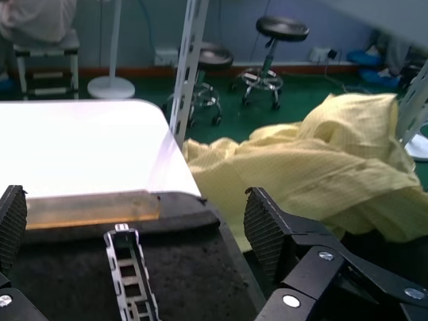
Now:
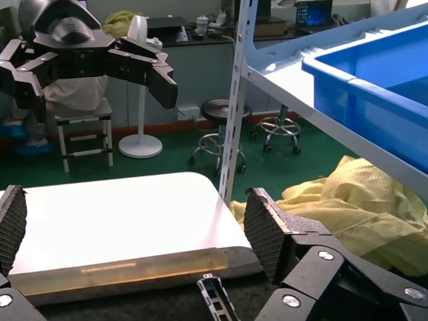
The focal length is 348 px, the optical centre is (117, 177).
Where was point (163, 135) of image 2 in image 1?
[137, 79]
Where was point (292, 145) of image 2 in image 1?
[272, 101]
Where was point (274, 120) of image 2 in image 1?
[256, 72]
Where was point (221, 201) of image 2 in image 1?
[171, 136]
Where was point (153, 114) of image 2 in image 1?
[128, 55]
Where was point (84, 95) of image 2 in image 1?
[47, 23]
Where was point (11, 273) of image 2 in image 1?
out of view
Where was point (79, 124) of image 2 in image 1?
[43, 58]
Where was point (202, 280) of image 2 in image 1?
[112, 234]
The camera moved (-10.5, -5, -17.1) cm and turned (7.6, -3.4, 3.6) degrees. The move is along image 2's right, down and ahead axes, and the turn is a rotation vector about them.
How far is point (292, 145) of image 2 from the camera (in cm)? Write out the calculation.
Same point in image 1: (272, 101)
Lens distortion: small
Corrected for the turn = (272, 101) rotated by (-7.6, 3.4, -3.6) degrees = (290, 137)
Shift in y = 137 - 145 = -8 px, too small to triangulate
Depth by eye ≈ 270.3 cm
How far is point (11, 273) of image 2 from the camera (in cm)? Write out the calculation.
Same point in image 1: out of view, so can't triangulate
Depth by eye ≈ 57.3 cm
